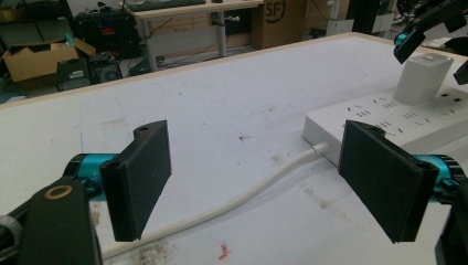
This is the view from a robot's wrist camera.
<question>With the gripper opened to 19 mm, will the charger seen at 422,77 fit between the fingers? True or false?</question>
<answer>false</answer>
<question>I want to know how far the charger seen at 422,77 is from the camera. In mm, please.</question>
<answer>about 263 mm</answer>
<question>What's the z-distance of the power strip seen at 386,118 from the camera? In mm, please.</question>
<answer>about 257 mm</answer>
